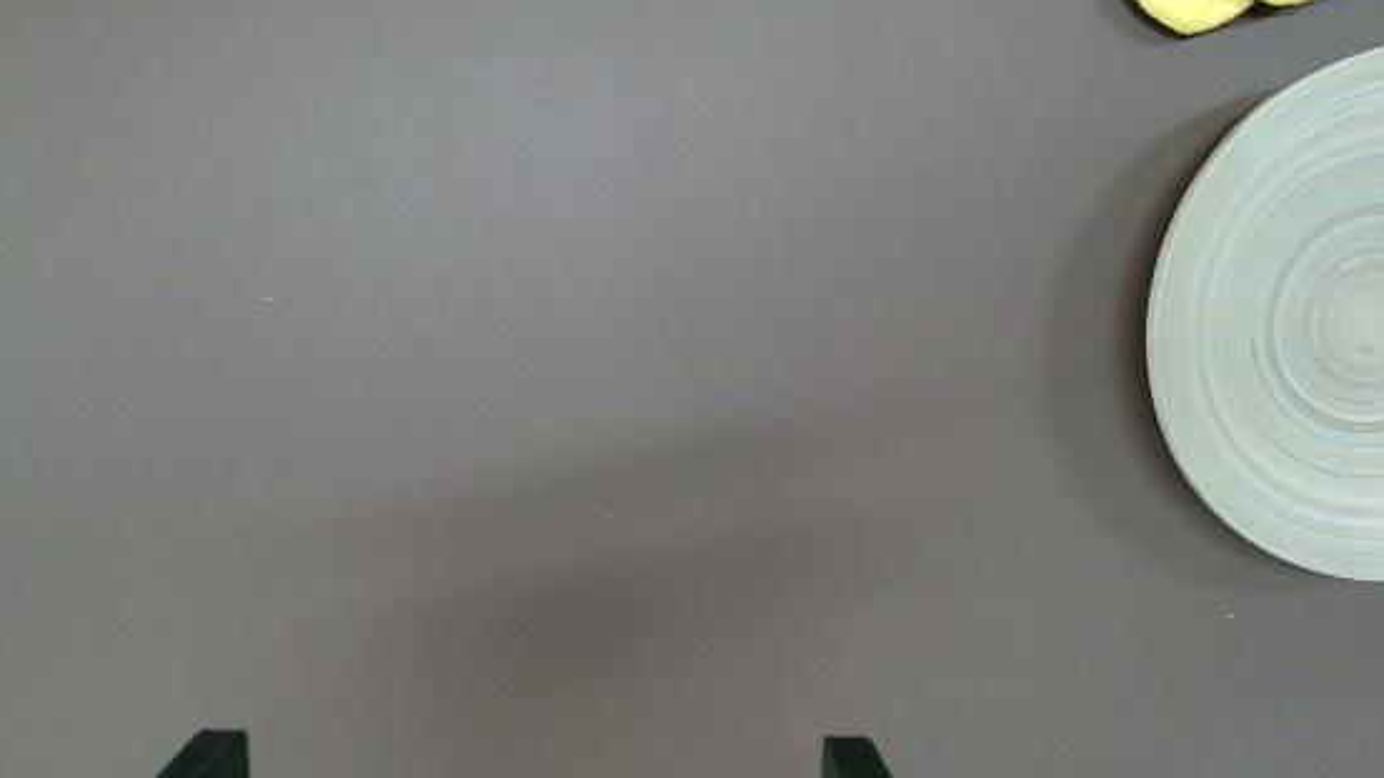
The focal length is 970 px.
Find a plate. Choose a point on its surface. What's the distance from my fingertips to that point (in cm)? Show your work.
Where the fingertips would meet: pixel (540, 755), depth ≈ 16.4 cm
Plate: pixel (1275, 271), depth ≈ 54.3 cm
Ahead = object depth - fingertip depth = 54.3 - 16.4 = 37.9 cm
Right of the fingertips ≈ 39.2 cm
Down from the fingertips ≈ -12.9 cm
Distance = √(ahead² + right² + down²) = √(37.9² + 39.2² + (-12.9)²) = 56.0 cm
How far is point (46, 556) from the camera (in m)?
0.571
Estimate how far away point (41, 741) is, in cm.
58.5
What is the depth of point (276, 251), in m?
0.548
